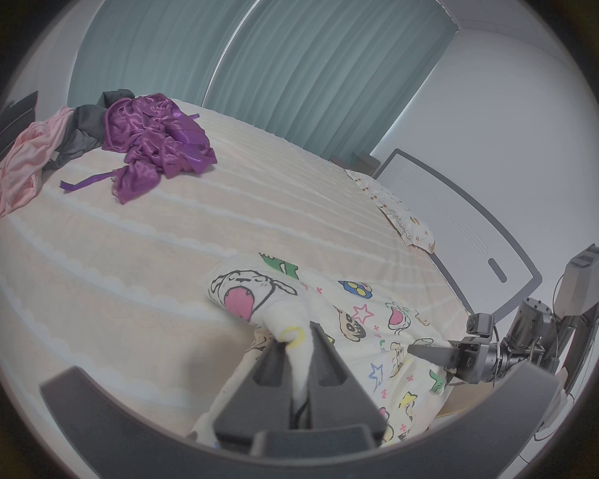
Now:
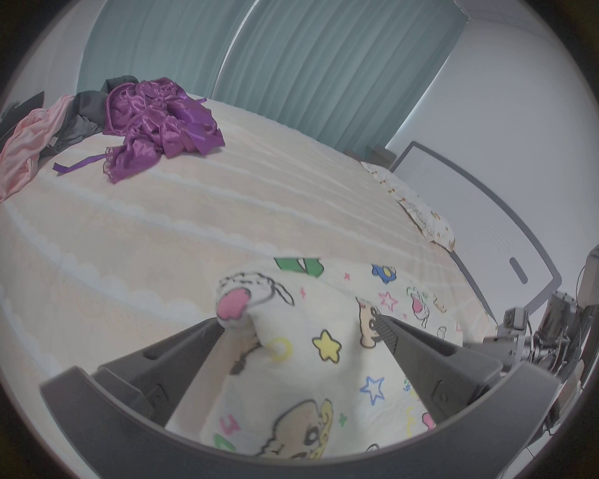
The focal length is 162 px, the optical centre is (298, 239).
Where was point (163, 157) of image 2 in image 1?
[163, 177]
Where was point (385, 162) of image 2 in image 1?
[369, 168]
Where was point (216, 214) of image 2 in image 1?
[214, 231]
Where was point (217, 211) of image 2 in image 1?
[215, 229]
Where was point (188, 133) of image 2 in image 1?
[185, 156]
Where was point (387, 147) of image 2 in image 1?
[371, 154]
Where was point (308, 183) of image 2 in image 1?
[292, 197]
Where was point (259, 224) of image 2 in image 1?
[249, 239]
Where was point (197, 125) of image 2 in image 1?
[192, 146]
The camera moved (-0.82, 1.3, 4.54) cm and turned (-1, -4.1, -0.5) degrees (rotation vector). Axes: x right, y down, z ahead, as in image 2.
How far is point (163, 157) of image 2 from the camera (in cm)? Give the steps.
In image 1: (163, 177)
Lens distortion: too large to triangulate
Estimated depth ≈ 18.6 cm
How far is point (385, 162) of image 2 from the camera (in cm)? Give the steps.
In image 1: (369, 168)
Lens distortion: too large to triangulate
Estimated depth ≈ 132.2 cm
